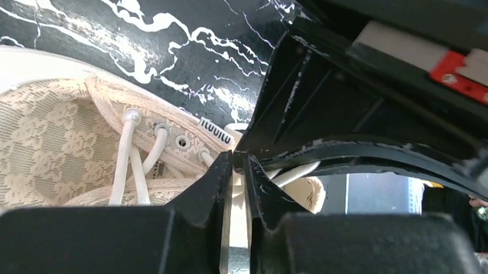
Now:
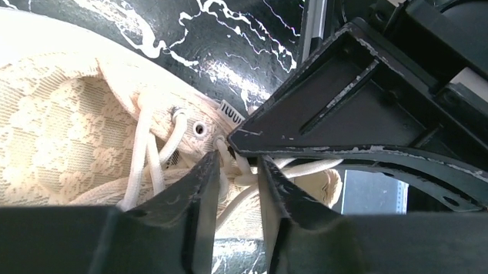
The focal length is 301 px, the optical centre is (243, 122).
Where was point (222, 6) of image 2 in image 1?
[209, 35]
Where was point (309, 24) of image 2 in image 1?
hidden
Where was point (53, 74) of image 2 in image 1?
[47, 97]
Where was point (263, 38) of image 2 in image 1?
[252, 62]
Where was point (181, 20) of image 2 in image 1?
[170, 49]
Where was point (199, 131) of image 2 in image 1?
[183, 145]
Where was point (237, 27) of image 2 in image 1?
[225, 52]
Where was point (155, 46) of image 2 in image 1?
[146, 73]
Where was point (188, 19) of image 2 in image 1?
[177, 48]
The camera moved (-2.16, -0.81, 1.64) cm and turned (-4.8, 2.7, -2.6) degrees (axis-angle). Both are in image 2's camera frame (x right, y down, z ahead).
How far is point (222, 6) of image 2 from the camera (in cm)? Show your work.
Same point in image 1: (209, 35)
Lens distortion: small
Corrected for the turn = (209, 35) rotated by (4.8, -2.7, 2.6) degrees = (198, 4)
Disparity in x = 198 - 222 = -24 px
Pixels from centre = 198 - 243 = -45 px
Depth = (focal length * move right - pixels from centre * move ahead) / disparity = (301 * (-2.16) - (-45) * 1.64) / (-24) = (-650.16 - (-73.8)) / (-24) = -576.36 / (-24) = 24.0 cm
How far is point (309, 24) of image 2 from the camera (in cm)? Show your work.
Same point in image 1: hidden, so can't triangulate
Depth by eye: about 37.2 cm
